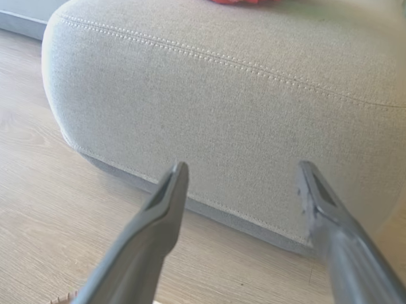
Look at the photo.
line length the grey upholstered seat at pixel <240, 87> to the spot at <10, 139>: 635 millimeters
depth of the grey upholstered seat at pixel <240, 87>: 318 millimeters
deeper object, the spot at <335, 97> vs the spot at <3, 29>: the spot at <3, 29>
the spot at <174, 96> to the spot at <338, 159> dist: 212 millimeters
